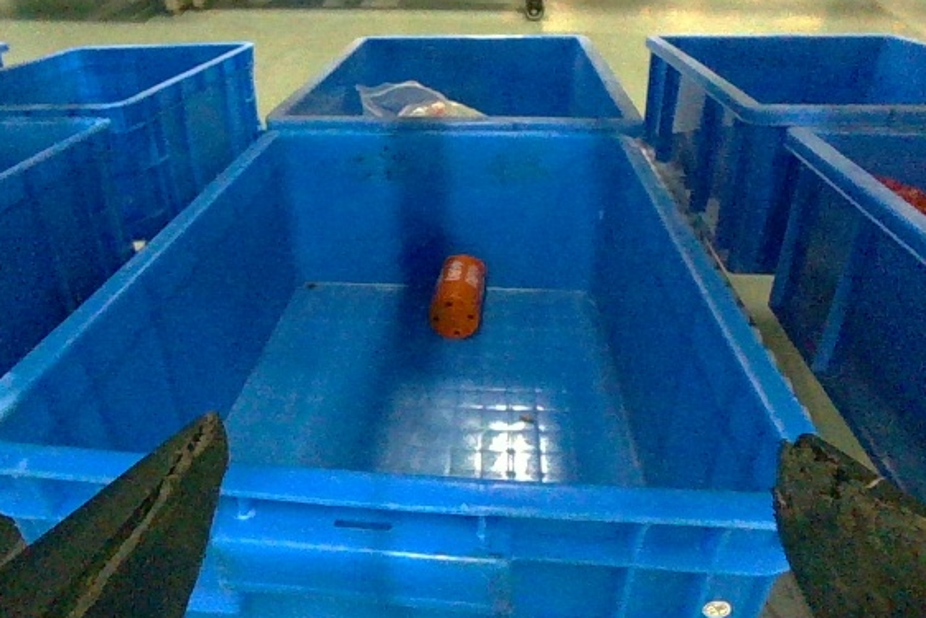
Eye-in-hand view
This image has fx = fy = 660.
### Left or right: which way does the large blue container @ column 541, row 458 travel to reach the deep blue crate @ column 727, row 94 in this shot?
right

### With respect to the picture, does the small orange cylinder head down or up to reach the large blue container @ column 541, row 458?
down

### is the deep blue crate @ column 727, row 94 down or up from the large blue container @ column 541, row 458 in the frame
up

